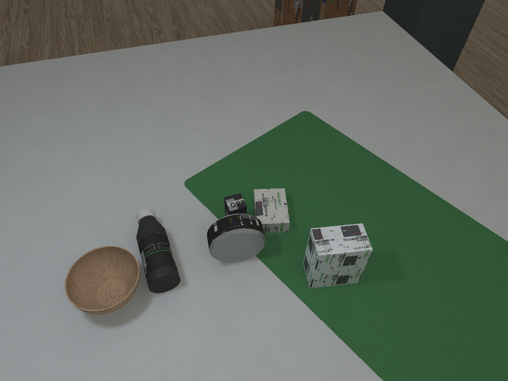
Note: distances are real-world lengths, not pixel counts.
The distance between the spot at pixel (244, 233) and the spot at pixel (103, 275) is 220 mm.
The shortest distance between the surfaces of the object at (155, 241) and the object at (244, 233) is 52 mm.
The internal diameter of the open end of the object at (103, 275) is 95 mm.
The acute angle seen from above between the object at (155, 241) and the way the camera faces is 23 deg.
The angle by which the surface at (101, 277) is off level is 44 deg.
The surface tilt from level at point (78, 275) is 68 deg.
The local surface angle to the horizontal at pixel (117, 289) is 0 deg.
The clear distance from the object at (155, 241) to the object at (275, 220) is 137 mm.
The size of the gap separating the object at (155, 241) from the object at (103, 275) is 8 mm.
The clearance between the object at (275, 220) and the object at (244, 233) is 14 mm.
